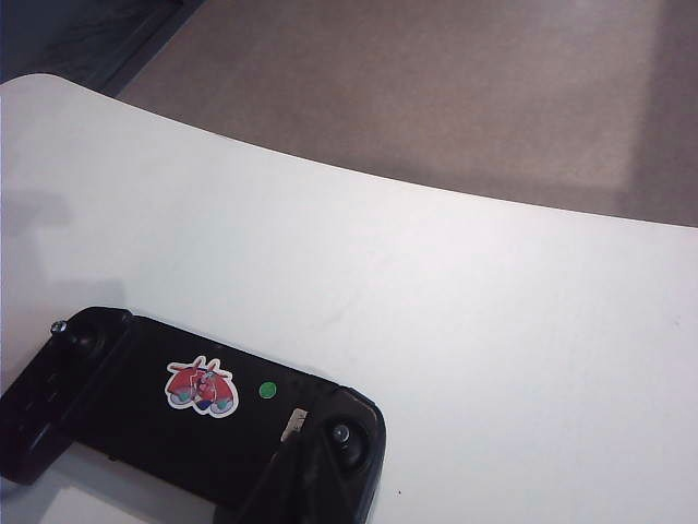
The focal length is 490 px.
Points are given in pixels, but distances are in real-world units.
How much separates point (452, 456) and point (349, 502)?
0.249 feet

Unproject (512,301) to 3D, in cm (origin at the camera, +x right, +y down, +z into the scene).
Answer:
(10.2, 2.7, 32.5)

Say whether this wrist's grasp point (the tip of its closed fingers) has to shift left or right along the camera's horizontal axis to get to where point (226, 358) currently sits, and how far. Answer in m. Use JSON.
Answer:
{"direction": "left", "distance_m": 0.066}

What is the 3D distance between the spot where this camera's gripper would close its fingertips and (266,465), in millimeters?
173

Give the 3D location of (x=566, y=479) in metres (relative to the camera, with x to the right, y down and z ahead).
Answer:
(0.114, 0.118, 0.269)

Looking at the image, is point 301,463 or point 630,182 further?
point 630,182

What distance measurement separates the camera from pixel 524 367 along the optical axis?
0.991ft

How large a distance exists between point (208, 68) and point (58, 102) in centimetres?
122.5

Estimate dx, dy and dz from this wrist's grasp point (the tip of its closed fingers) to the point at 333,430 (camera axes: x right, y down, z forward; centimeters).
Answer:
(-0.2, 4.7, 15.0)

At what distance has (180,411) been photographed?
27.0 cm

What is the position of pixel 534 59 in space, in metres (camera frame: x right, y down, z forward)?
(0.516, -0.576, 1.431)

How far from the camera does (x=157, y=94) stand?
60.60 inches

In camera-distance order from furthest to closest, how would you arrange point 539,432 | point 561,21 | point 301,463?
point 561,21
point 539,432
point 301,463

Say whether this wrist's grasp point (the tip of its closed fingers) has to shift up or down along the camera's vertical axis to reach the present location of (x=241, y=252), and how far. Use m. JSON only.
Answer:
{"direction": "up", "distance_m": 0.043}

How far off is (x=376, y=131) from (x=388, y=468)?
118.1cm

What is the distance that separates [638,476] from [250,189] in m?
0.32

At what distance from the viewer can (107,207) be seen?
39.1 cm

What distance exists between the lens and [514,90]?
138.1 cm

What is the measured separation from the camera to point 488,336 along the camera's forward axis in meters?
0.31

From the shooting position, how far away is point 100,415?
0.27 m

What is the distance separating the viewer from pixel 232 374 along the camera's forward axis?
0.28 m

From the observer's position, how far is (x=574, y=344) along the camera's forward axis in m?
0.31

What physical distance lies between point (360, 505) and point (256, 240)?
19.9 centimetres

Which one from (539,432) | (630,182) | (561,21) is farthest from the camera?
(561,21)

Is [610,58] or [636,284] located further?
[610,58]

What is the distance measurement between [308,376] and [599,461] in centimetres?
16.6

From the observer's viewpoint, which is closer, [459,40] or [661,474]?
[661,474]
